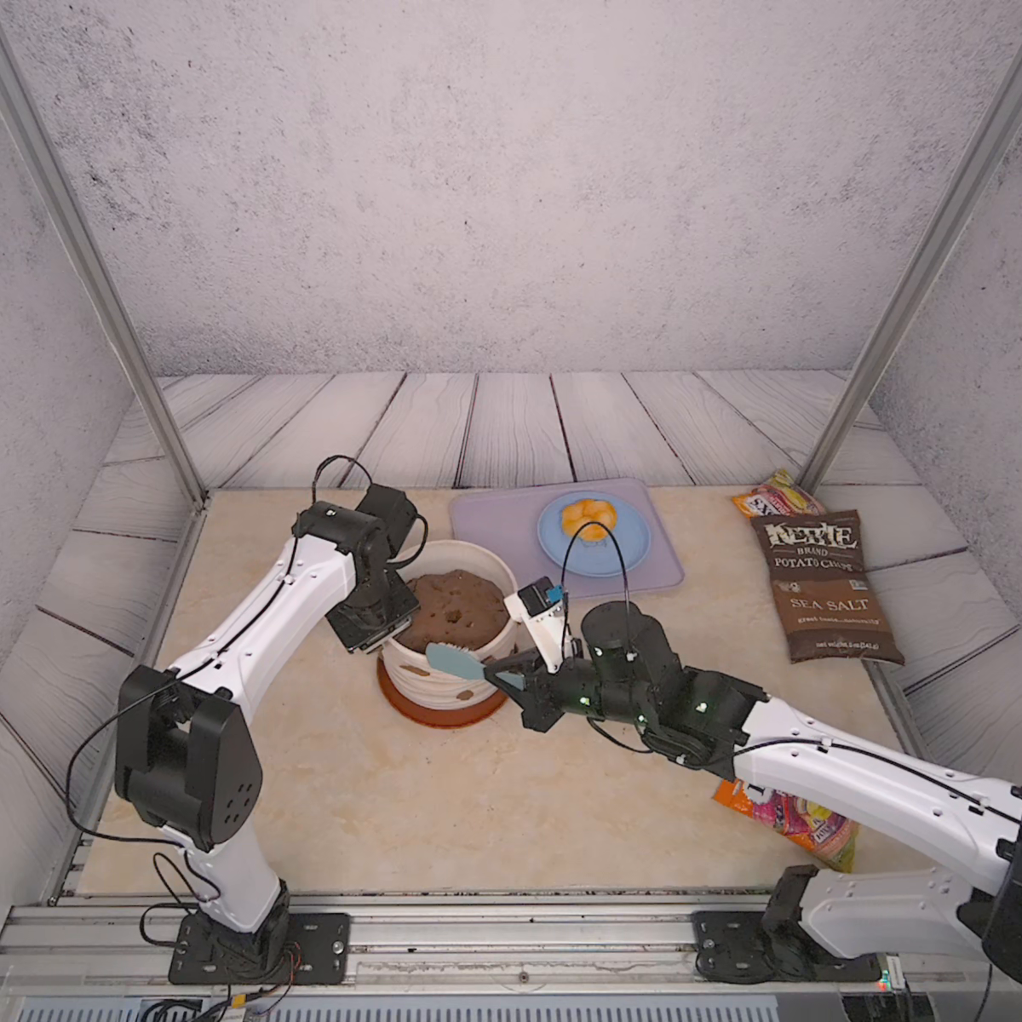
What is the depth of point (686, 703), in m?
0.566
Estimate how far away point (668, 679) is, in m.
0.581
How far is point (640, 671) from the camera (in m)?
0.565
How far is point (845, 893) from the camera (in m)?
0.600
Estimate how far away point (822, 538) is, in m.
1.098
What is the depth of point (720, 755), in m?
0.538
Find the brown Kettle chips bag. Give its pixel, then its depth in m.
(827, 611), 1.028 m
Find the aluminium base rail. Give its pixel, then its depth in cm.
(428, 944), 76.0 cm
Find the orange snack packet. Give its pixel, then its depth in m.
(778, 496), 1.173 m
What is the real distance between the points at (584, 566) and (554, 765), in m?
0.345
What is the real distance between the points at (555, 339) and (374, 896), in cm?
84.3
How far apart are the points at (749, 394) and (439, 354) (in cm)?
53.9
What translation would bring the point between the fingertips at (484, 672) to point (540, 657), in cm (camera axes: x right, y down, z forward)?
5.5, -3.2, -7.8
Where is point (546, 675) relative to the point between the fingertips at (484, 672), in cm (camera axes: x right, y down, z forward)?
6.1, -1.4, -8.4
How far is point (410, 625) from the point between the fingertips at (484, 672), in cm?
10.9
